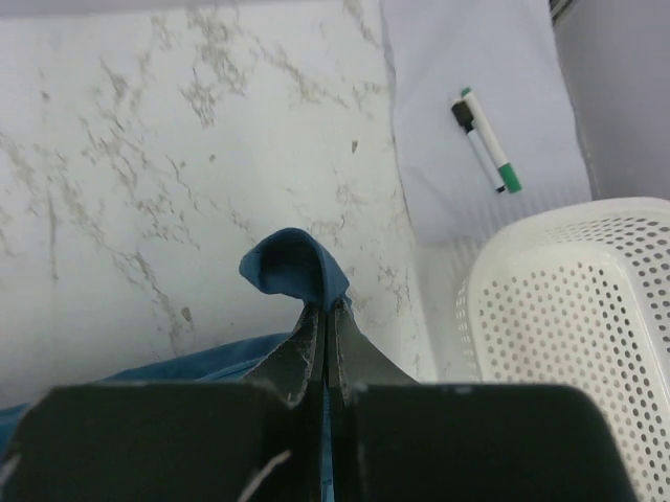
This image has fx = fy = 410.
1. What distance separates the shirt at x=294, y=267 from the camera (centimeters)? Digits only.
14.8
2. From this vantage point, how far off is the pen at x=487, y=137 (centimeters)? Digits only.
42.7
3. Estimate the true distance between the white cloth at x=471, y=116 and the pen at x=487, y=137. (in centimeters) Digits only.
2.8
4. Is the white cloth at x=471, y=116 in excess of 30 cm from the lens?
yes
